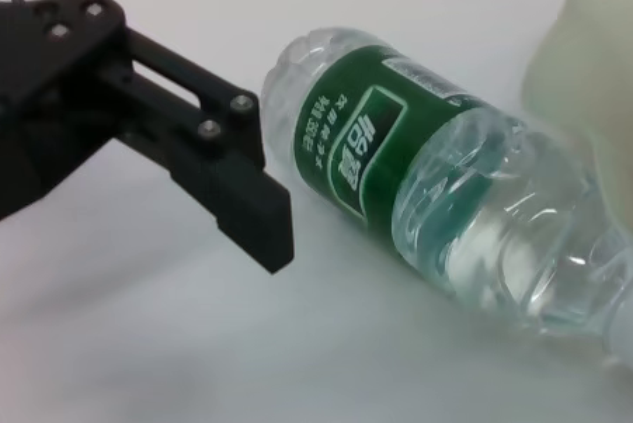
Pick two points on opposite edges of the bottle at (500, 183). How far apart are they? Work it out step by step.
Real size ~ 5.9 cm
Edge pixels: (448, 292), (529, 125)
Size in the image = sqrt((529 - 448)**2 + (292 - 125)**2) = 186 px
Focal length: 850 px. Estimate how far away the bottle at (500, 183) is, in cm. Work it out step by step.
Depth = focal length * real size / size in the image = 850 * 5.9 / 186 = 27.0 cm
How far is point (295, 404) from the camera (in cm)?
28.2
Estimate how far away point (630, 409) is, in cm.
26.8
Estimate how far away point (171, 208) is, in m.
0.349
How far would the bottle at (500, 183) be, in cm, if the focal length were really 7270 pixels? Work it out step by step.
Depth = focal length * real size / size in the image = 7270 * 5.9 / 186 = 230.6 cm
